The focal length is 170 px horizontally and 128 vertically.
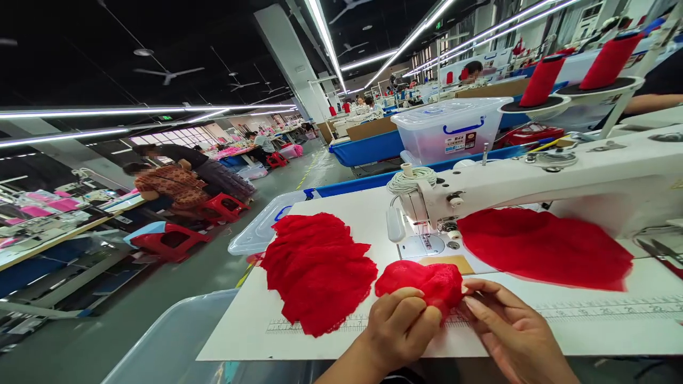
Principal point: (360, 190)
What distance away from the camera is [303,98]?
18.575ft

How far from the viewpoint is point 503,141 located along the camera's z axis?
183.7 cm

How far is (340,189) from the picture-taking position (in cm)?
89.3

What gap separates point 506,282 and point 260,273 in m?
0.508

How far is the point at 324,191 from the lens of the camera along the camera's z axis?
0.893 metres

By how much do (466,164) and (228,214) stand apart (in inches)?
123.78

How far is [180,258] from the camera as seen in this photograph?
6.890 feet

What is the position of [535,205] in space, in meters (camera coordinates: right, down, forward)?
(0.425, 0.049, 0.412)

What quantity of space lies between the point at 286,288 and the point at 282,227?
16.8 cm

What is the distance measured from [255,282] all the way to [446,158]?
100.8 centimetres

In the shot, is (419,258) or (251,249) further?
(251,249)

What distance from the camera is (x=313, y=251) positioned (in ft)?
1.160

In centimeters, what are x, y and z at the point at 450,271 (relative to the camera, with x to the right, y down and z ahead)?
(13.5, 16.2, 25.6)

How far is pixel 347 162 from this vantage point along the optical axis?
1.775m

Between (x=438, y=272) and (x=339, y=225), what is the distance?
0.850 ft

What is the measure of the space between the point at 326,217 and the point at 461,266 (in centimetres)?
33.3

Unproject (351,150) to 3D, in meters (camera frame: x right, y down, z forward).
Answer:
(-0.092, -0.549, 1.760)

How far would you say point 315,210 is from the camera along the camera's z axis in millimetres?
694

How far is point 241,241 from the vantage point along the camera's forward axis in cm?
79.6
